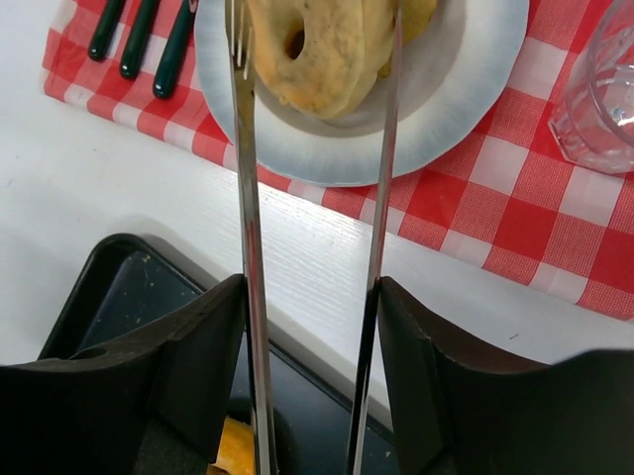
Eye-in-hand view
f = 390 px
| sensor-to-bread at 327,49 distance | 8.3 inches. |
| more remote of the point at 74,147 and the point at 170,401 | The point at 74,147. |
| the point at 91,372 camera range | 2.2 inches. |
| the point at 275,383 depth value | 11.8 inches. |
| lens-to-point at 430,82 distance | 9.4 inches. |
